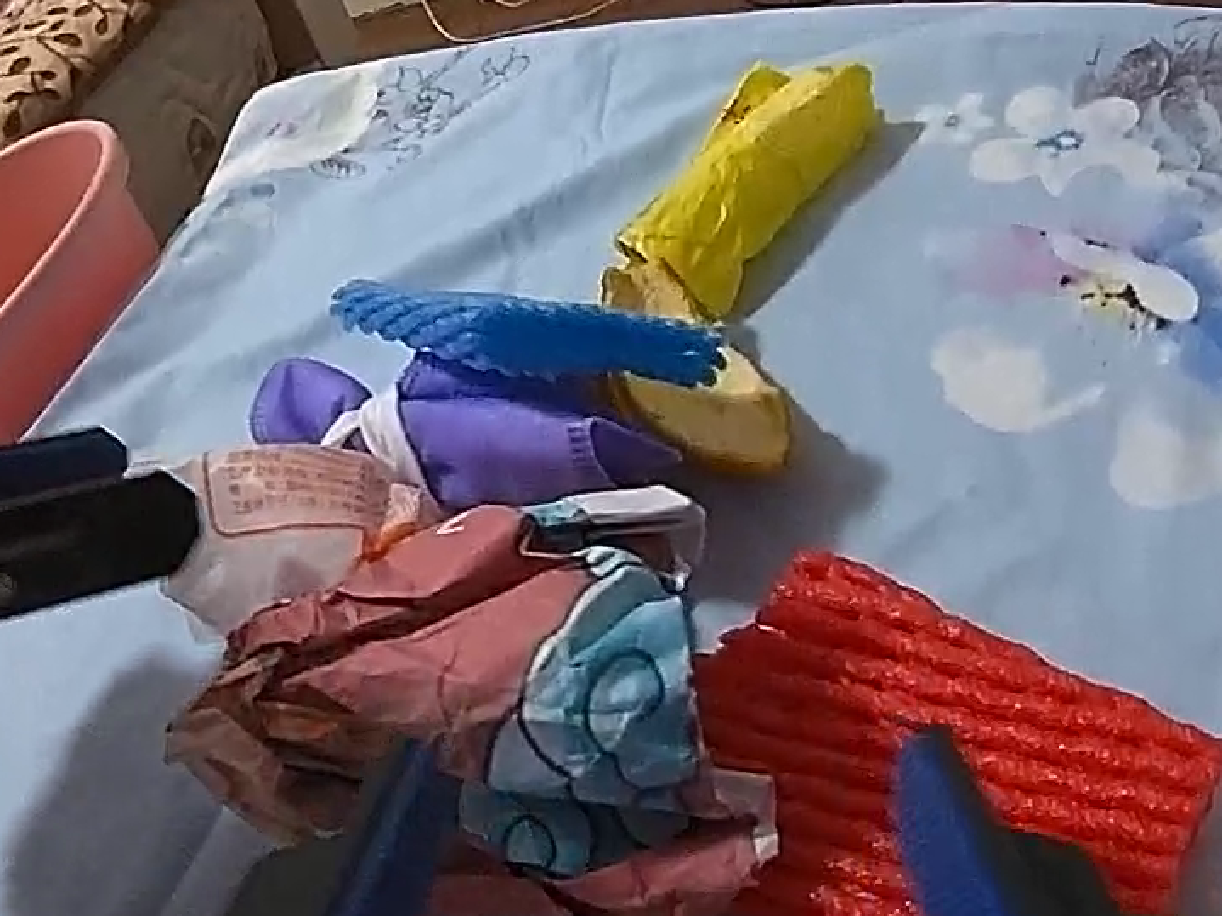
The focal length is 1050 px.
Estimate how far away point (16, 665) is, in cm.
24.2
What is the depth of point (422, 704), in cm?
13.9
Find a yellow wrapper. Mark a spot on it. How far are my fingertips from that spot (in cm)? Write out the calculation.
Where the fingertips would meet: at (686, 779), depth ≈ 12.9 cm
Yellow wrapper: at (784, 131), depth ≈ 26.5 cm
Ahead = object depth - fingertip depth = 26.5 - 12.9 = 13.6 cm
Right of the fingertips ≈ 2.7 cm
Down from the fingertips ≈ -13.1 cm
Straight-line distance = √(ahead² + right² + down²) = √(13.6² + 2.7² + (-13.1)²) = 19.1 cm
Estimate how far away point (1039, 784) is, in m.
0.147
